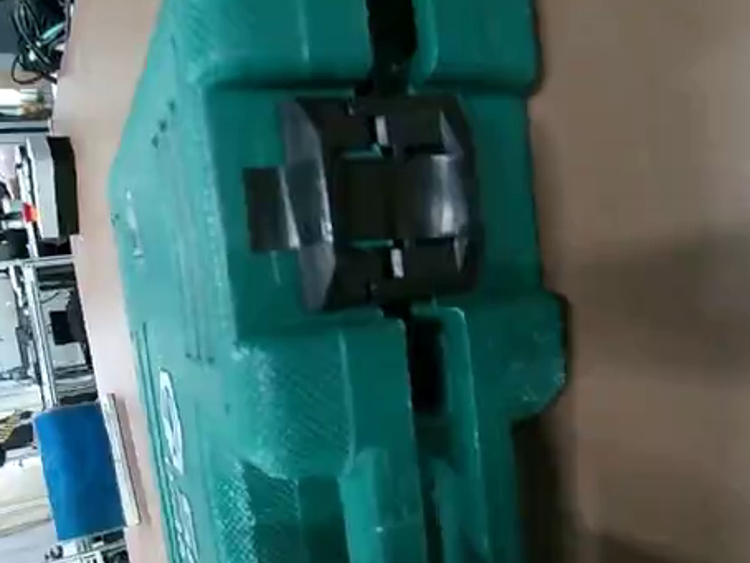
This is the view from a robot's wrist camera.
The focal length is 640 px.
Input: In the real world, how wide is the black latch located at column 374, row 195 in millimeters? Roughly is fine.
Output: About 52 millimetres.
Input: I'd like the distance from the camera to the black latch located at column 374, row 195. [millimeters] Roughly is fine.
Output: I'd estimate 139 millimetres.
